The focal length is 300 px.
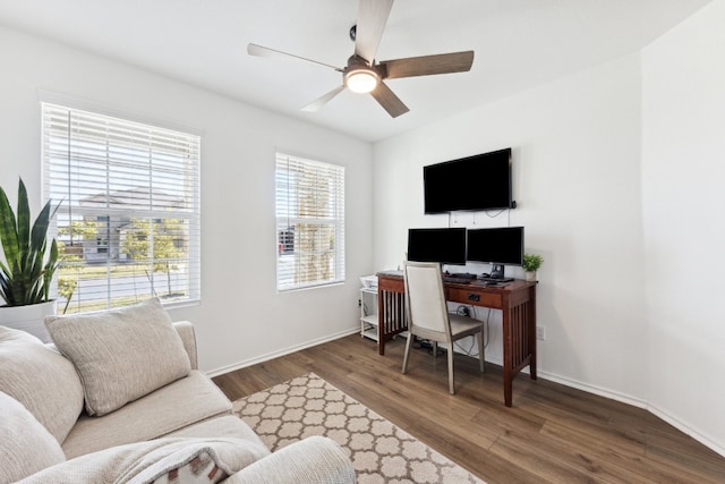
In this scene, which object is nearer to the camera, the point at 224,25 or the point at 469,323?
the point at 224,25

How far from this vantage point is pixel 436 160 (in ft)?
10.9

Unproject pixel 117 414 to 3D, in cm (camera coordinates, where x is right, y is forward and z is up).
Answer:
(-103, 128, -72)

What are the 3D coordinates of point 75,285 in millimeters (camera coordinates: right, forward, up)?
(-1955, 2070, -293)

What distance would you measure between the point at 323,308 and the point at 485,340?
174 cm

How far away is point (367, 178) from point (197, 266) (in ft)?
7.48

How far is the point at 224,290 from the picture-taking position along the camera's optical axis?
273 cm

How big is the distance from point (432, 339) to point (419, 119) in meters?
2.25

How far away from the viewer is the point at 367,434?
6.13 feet

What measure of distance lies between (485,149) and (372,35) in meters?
1.83

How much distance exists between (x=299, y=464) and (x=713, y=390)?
2.43 meters

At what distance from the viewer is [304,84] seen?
250 cm

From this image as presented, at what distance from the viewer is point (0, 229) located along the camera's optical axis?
162 centimetres

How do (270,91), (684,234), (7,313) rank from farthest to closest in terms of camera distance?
(270,91)
(684,234)
(7,313)

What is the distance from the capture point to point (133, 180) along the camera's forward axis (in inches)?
90.3

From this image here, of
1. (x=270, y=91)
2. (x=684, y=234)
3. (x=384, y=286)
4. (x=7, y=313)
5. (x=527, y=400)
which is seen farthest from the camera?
(x=384, y=286)

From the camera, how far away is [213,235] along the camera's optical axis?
8.74ft

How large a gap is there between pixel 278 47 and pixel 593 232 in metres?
2.66

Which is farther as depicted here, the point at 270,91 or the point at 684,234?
the point at 270,91

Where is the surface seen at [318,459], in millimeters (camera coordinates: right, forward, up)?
(-100, 701, -501)

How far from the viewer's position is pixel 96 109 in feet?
6.94

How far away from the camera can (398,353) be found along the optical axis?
3170mm

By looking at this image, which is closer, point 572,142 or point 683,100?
point 683,100
